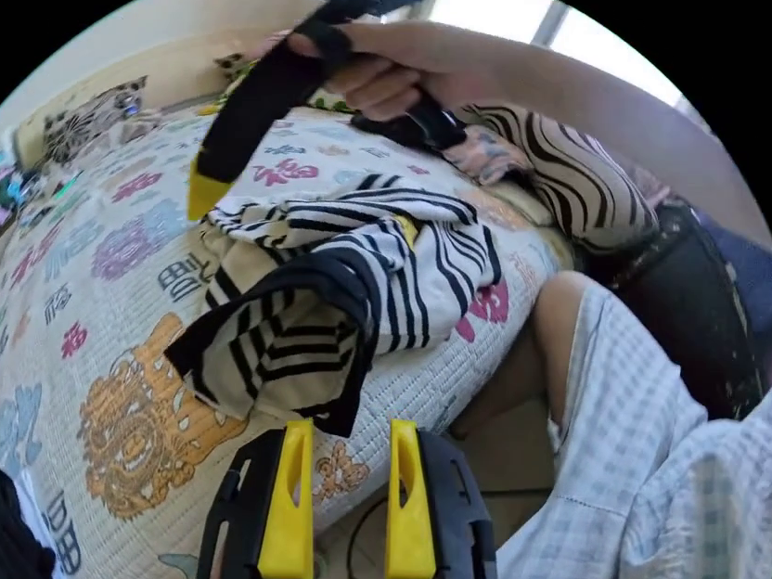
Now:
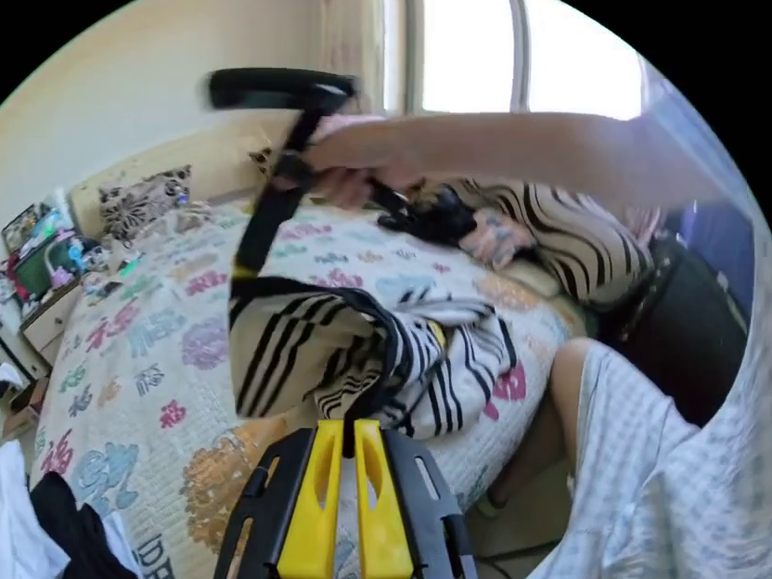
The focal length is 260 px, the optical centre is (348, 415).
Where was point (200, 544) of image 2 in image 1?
[97, 500]
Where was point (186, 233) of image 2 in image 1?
[130, 143]
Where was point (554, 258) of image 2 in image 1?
[551, 187]
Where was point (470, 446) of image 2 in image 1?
[437, 370]
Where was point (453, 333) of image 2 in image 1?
[423, 227]
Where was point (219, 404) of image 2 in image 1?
[122, 319]
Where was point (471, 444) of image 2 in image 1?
[439, 368]
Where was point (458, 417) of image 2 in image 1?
[424, 329]
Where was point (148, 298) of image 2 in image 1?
[73, 213]
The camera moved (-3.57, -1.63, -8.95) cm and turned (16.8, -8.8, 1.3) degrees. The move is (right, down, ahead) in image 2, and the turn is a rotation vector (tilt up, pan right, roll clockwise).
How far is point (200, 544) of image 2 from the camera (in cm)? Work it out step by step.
Match in image 1: (97, 500)
Lens distortion: too large to triangulate
Estimated depth ≈ 26.7 cm
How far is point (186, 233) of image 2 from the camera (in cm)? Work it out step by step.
Match in image 1: (130, 143)
Lens distortion: too large to triangulate
Estimated depth ≈ 106.5 cm
